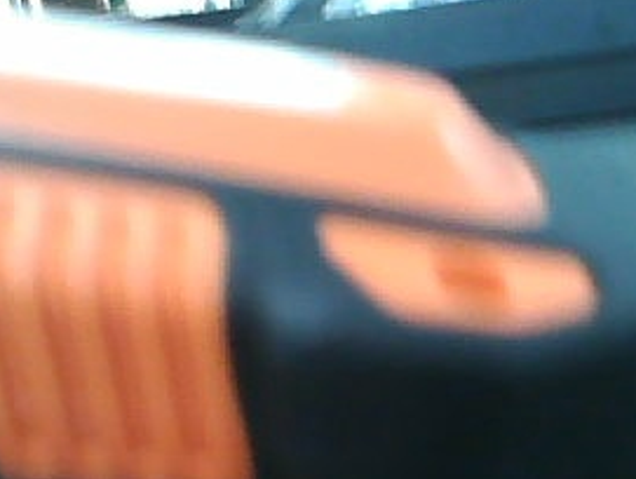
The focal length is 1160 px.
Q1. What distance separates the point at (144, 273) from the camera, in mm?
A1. Depth: 94mm.

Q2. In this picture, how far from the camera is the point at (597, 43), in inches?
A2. 27.4in, roughly.

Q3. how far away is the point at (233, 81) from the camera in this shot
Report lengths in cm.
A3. 11.2cm.

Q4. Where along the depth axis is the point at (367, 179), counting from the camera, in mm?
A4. 103mm.

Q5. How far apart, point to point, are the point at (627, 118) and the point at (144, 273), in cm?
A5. I get 64.0cm.

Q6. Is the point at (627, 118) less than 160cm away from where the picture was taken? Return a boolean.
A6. true

